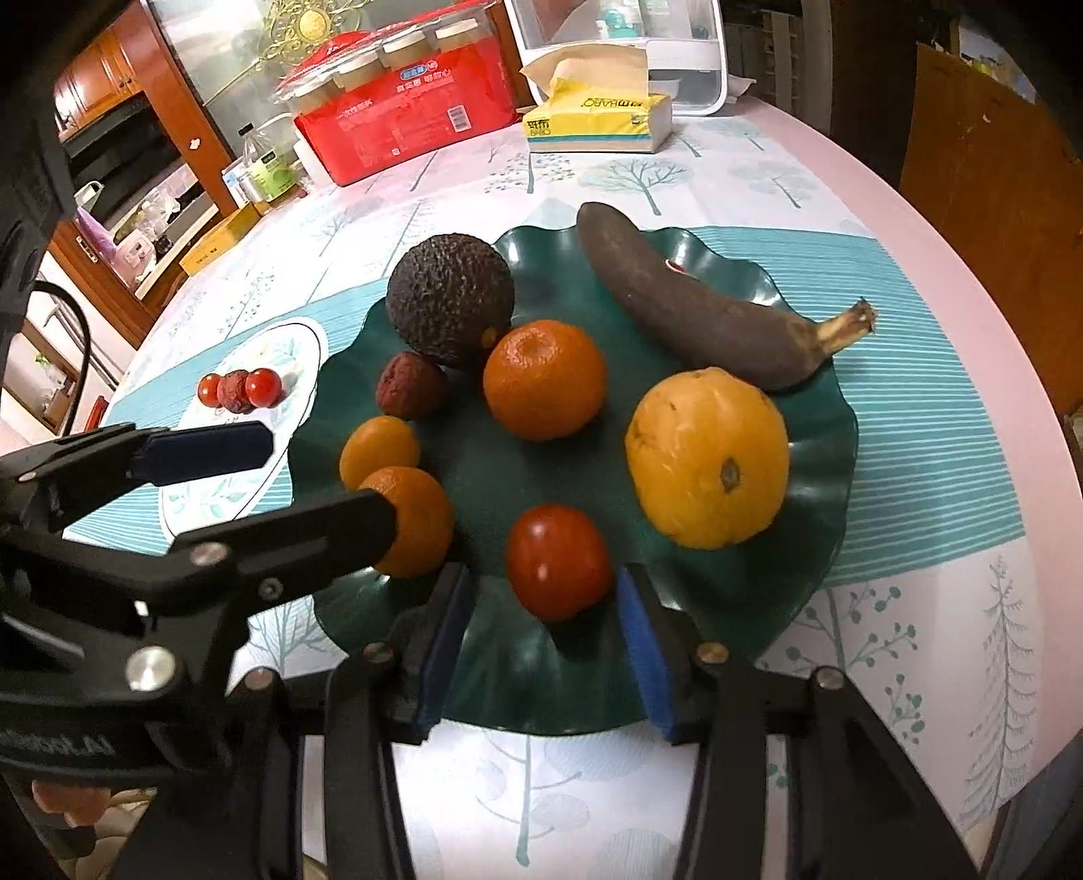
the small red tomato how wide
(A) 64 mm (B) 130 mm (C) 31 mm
C
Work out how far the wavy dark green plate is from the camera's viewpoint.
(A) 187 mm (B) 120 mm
B
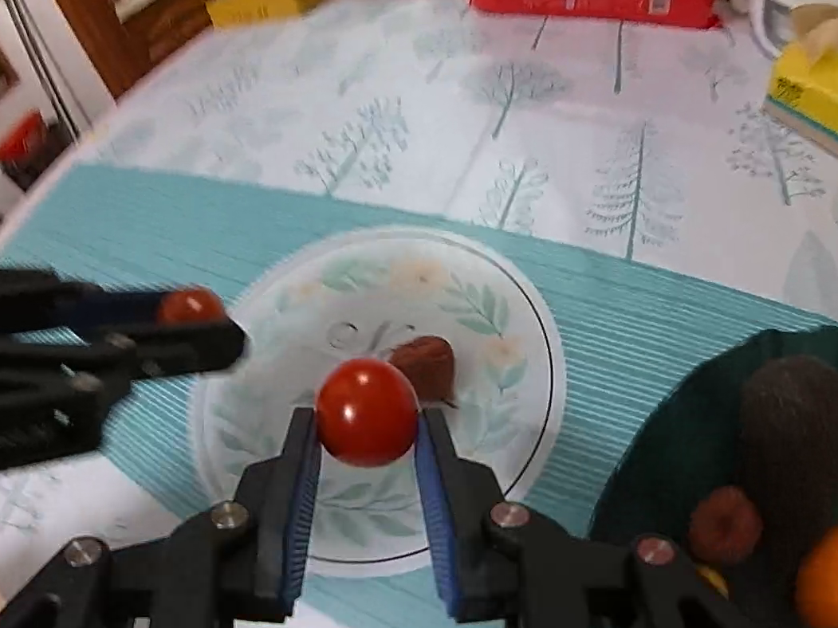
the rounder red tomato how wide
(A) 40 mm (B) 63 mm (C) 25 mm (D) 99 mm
C
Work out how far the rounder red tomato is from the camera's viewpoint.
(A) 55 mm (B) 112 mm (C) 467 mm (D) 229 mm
B
